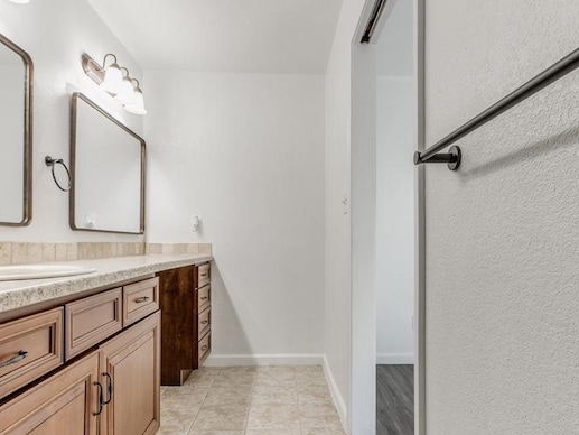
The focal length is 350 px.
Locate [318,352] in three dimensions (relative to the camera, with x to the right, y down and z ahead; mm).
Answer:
(230, 1100, 2797)

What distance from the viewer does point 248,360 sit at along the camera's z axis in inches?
108

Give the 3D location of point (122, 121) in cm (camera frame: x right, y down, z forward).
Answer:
(-121, -69, 247)

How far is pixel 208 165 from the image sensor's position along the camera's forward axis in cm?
283

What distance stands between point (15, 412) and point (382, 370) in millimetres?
2466

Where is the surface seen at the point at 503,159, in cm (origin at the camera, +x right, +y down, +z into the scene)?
(33, -9, 56)

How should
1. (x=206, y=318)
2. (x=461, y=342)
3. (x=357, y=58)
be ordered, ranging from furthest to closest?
(x=206, y=318) > (x=357, y=58) > (x=461, y=342)

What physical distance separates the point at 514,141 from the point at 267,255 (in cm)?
238

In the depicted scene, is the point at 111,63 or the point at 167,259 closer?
the point at 167,259

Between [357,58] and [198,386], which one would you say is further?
[198,386]

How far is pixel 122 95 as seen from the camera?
7.36 ft

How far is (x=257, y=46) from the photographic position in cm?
252

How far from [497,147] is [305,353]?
8.31ft

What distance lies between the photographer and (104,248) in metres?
2.18

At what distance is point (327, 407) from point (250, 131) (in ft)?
6.85

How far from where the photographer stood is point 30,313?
77cm

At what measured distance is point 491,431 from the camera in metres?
0.57

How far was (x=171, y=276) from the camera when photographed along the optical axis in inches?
87.8

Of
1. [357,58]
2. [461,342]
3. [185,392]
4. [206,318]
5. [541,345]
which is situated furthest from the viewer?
[206,318]

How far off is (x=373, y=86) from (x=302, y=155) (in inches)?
43.9

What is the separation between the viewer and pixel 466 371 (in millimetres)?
646

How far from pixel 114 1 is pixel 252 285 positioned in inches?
82.5

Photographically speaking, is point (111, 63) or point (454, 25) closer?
point (454, 25)
